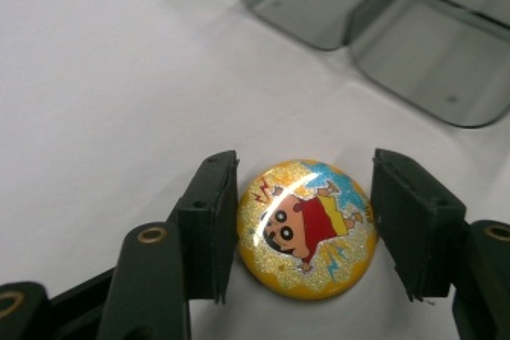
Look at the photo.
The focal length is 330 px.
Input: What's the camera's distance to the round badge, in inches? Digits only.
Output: 3.4
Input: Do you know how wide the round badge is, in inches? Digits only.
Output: 1.4
